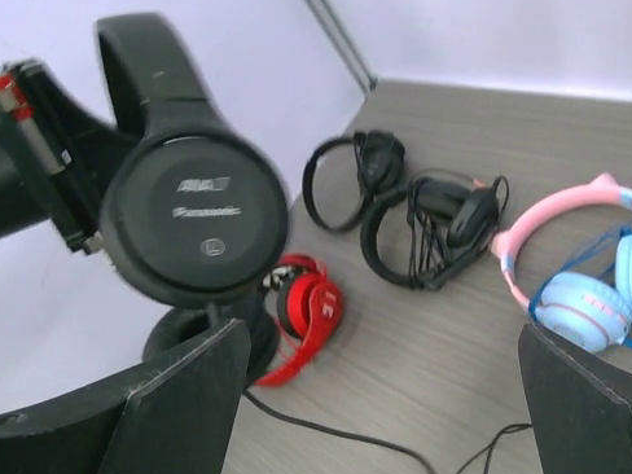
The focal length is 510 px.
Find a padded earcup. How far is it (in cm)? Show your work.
Pixel: (583, 308)
Endpoints: (545, 288), (626, 333)
Size in the image = sqrt((626 - 545)^2 + (333 - 288)^2) = 93 px
Real size ≈ 8.5 cm
Distance from the camera = focal length * real size / size in the image = 510 * 8.5 / 93 = 46.6 cm
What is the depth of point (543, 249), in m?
0.613
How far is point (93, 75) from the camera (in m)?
0.664
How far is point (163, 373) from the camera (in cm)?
9.8
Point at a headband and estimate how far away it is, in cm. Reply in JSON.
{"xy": [600, 192], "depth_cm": 58.8}
